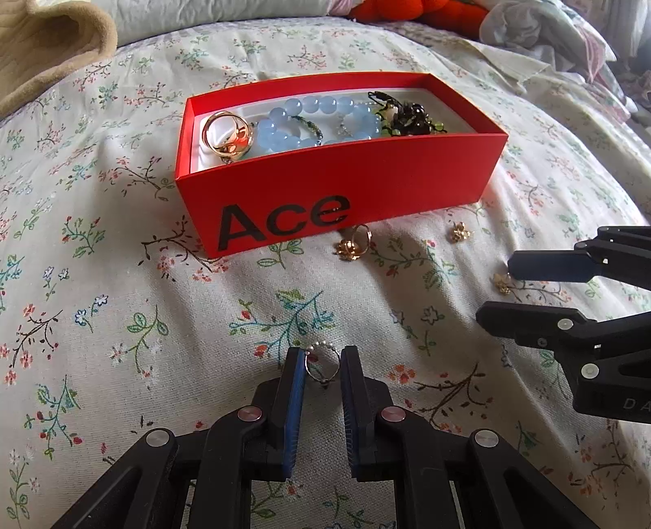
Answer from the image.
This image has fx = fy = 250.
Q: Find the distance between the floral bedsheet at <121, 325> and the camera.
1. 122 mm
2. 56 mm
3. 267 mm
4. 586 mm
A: 1.
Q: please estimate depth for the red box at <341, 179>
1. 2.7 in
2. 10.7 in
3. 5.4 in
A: 3.
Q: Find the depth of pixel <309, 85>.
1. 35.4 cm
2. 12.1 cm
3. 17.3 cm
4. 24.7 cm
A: 3.
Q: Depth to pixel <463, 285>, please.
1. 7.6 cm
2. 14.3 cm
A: 2.
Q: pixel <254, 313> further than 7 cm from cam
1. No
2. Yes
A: 2.
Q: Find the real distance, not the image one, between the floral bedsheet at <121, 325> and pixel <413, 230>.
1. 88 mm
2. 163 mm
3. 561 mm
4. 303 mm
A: 2.
